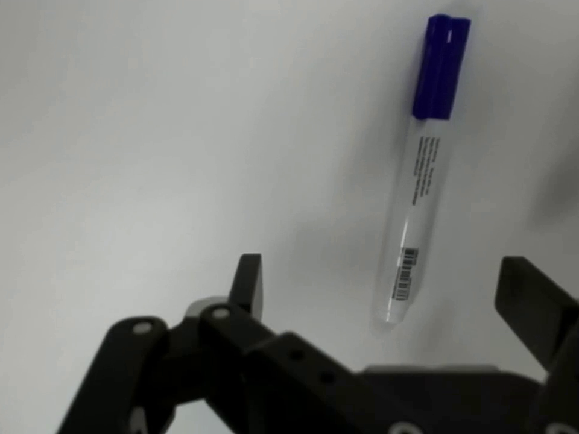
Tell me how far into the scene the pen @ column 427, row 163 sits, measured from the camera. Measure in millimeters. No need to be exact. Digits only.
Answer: 180
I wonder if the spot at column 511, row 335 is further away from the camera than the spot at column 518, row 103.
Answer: Yes.
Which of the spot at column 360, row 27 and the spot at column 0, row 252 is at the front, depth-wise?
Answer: spot at column 360, row 27
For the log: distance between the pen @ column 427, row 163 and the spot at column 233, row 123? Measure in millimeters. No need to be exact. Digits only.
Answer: 87
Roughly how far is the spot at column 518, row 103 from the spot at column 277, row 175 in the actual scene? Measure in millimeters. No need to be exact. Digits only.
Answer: 107
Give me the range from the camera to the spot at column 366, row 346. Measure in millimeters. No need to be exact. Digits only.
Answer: 228
